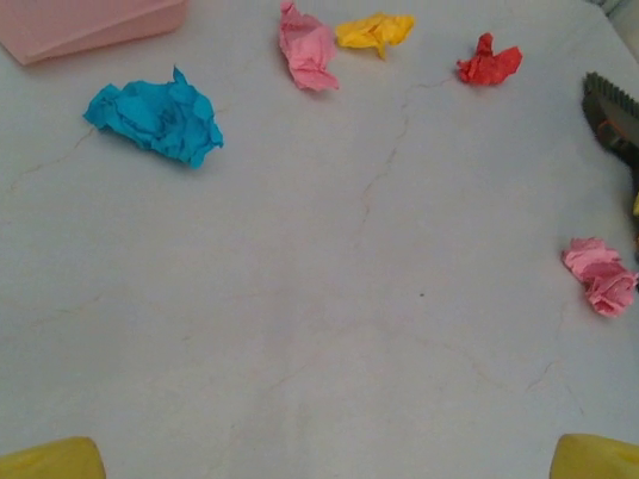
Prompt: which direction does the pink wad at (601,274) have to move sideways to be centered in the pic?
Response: left

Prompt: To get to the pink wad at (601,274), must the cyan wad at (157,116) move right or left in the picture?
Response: right

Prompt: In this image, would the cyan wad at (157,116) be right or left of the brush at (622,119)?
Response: left

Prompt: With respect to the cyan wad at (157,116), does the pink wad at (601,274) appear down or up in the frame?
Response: down

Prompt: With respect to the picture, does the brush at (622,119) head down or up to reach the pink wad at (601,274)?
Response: down

